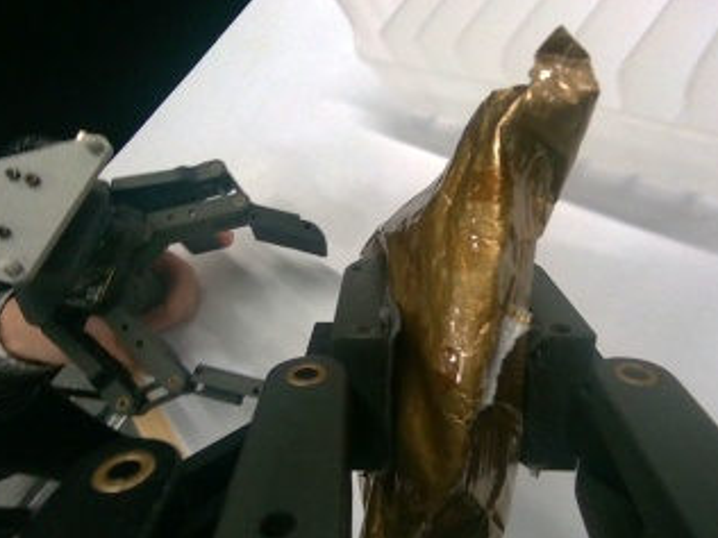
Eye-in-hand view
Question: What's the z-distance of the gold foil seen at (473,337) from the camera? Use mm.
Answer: 70 mm

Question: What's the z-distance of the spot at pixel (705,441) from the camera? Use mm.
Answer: 55 mm

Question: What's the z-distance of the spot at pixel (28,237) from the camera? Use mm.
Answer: 198 mm

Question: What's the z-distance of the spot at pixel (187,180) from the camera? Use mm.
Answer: 250 mm

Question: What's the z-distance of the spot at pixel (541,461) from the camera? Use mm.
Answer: 78 mm

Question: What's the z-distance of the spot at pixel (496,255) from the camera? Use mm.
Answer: 71 mm

